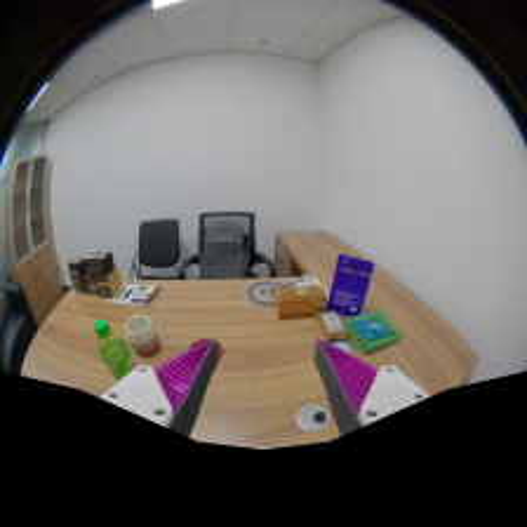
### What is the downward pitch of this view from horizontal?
23 deg

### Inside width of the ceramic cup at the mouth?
6.9 cm

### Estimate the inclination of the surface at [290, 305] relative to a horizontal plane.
89 deg

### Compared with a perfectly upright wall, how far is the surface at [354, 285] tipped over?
8 deg

